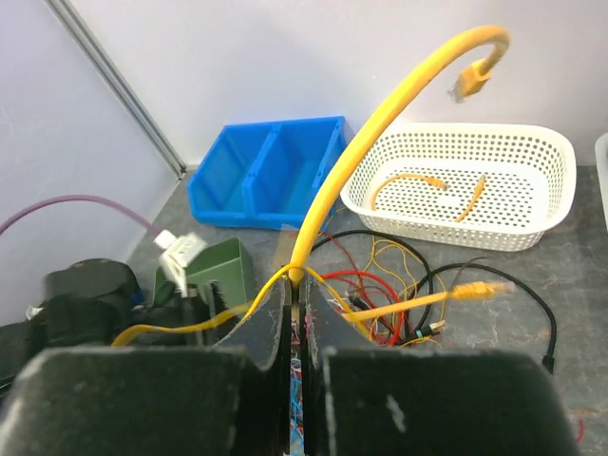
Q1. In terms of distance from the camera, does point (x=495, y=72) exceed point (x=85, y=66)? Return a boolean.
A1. false

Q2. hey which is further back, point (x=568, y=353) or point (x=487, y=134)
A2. point (x=487, y=134)

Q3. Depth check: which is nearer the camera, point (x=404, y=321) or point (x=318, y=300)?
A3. point (x=318, y=300)

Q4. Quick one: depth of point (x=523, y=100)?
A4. about 626 millimetres

